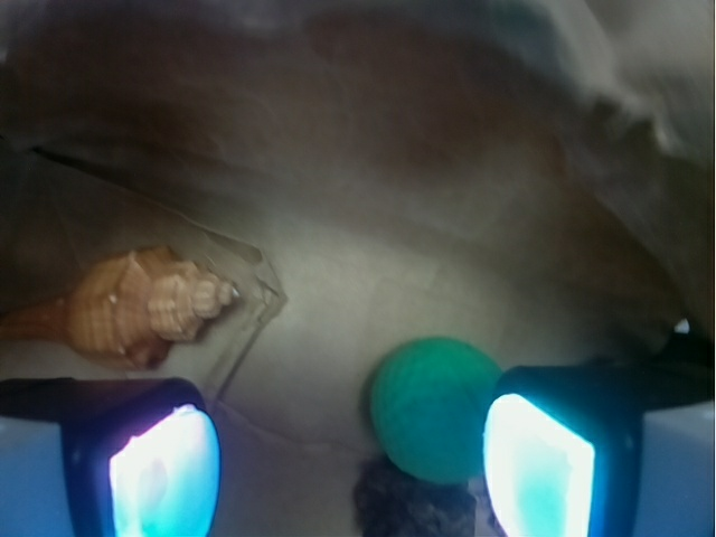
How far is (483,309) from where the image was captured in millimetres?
131

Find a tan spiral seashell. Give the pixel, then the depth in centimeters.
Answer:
(133, 308), 9.4 centimeters

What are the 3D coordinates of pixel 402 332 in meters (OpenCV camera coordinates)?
(0.021, 0.020, 0.127)

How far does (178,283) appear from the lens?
0.10 m

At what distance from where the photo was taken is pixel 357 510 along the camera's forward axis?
0.12 metres

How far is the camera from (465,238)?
0.412 ft

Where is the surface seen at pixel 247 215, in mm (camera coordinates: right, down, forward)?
(-31, -19, 123)

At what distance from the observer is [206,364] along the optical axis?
0.12 meters

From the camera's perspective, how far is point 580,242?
0.12 meters

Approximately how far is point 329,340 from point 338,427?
29mm

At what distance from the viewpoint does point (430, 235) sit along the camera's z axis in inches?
4.96

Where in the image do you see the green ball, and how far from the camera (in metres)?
[434,407], 0.100 metres

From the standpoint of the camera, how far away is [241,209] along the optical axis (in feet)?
0.40

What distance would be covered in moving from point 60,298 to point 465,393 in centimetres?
12.2

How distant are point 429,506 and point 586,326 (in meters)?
0.09

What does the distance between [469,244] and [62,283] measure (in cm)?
13.5
